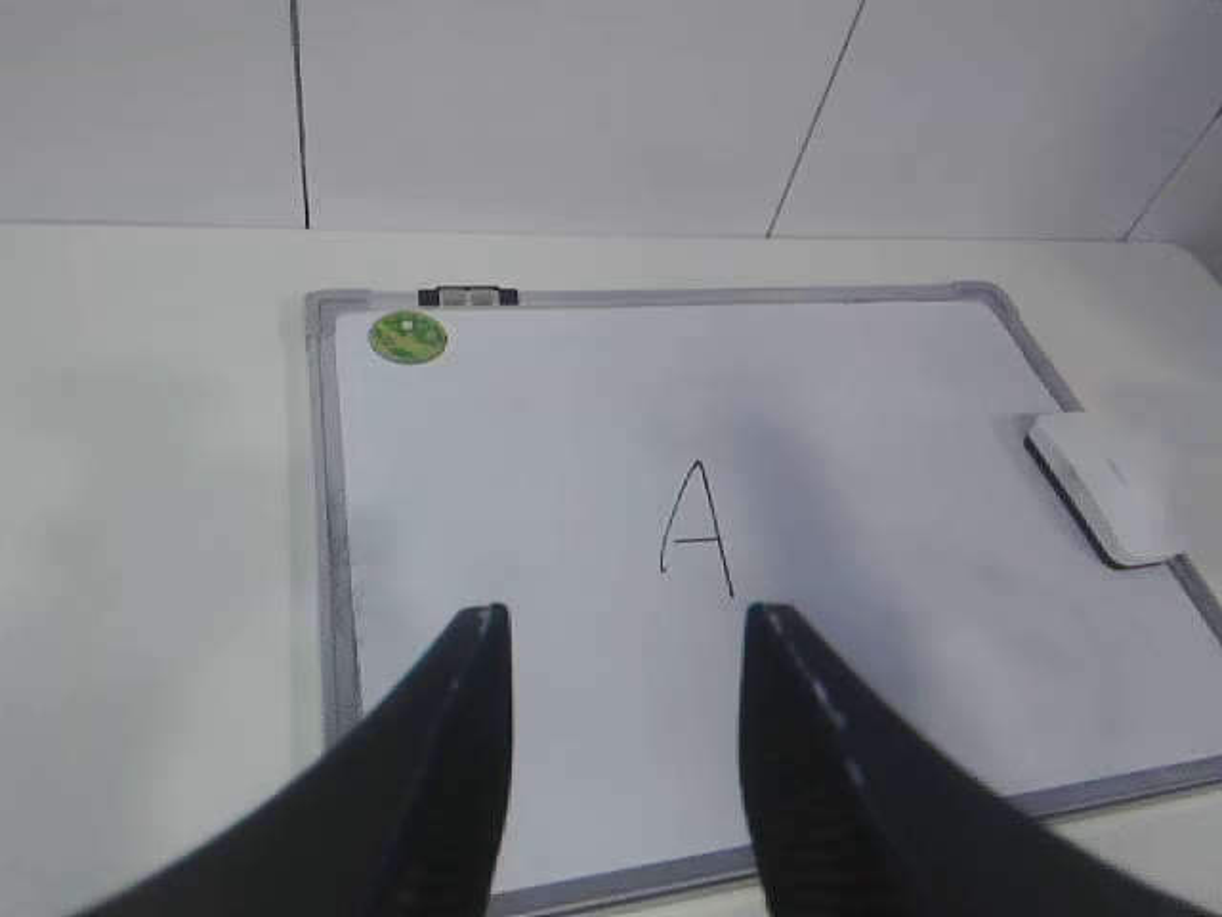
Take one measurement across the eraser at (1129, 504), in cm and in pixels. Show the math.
True span ≈ 13.0 cm
Endpoints: (1066, 413), (1168, 561)
Span in the image = sqrt((1168 - 1066)^2 + (561 - 413)^2) = 180 px
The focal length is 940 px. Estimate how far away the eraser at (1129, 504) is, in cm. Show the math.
Depth = focal length * true span / span in the image = 940 * 13.0 / 180 = 67.9 cm
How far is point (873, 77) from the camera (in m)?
0.744
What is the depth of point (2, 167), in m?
0.661
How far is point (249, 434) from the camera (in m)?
0.611
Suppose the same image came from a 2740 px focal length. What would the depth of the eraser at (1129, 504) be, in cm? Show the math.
Depth = focal length * true span / span in the image = 2740 * 13.0 / 180 = 197.9 cm
